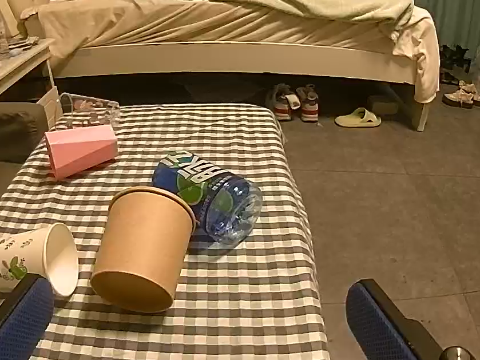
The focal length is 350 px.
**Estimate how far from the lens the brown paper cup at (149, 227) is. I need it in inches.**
11 inches

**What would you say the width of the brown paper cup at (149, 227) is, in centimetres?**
7 centimetres

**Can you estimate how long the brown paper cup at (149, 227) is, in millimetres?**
113 millimetres

